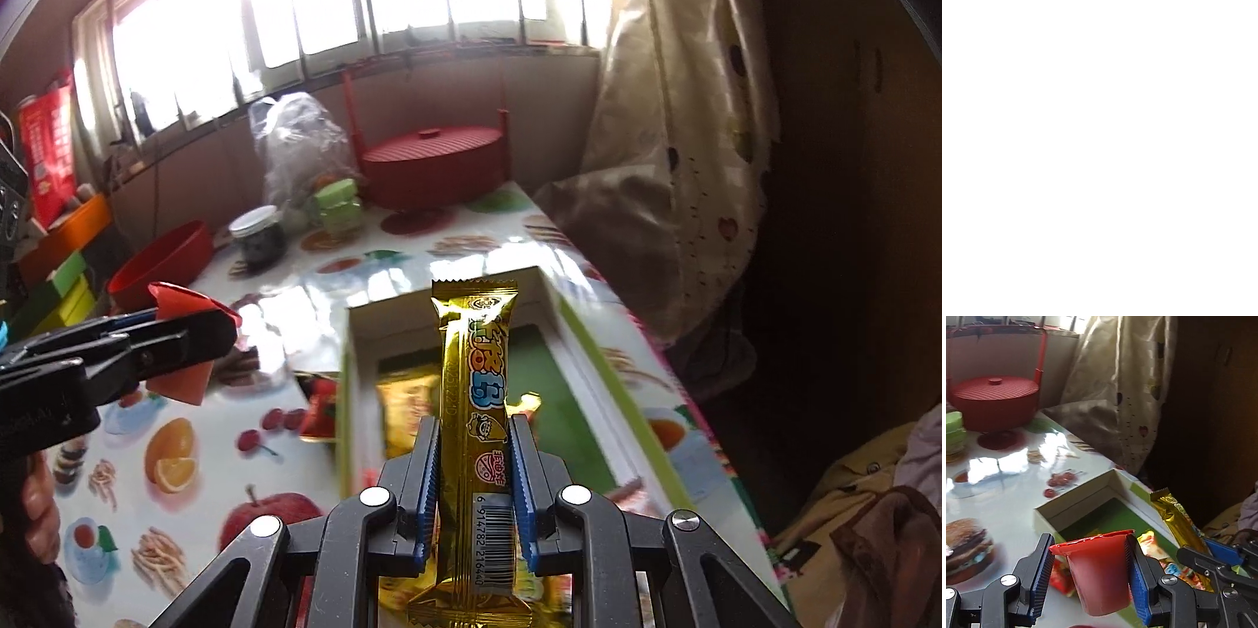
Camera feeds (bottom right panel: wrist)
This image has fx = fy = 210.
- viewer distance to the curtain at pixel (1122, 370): 63.1 cm
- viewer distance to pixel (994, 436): 37.8 cm
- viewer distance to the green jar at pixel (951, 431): 28.7 cm
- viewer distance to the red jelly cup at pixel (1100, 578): 9.5 cm
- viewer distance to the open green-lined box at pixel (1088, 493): 29.8 cm
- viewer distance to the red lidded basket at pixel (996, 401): 35.9 cm
